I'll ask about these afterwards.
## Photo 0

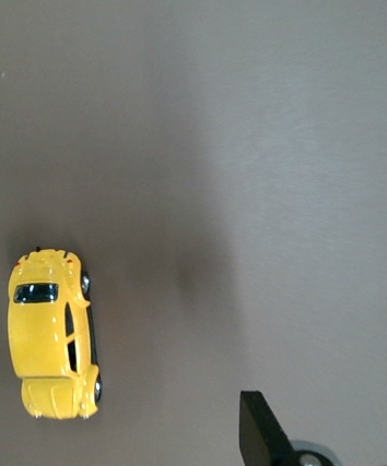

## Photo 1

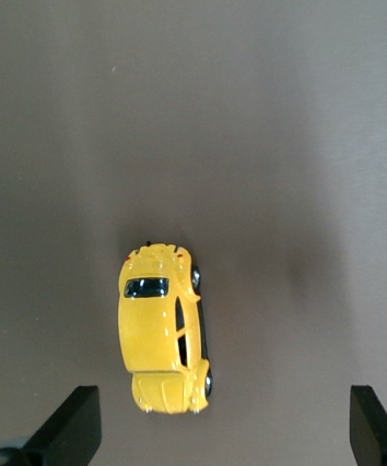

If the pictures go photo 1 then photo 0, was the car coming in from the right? yes
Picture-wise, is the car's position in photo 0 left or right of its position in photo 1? left
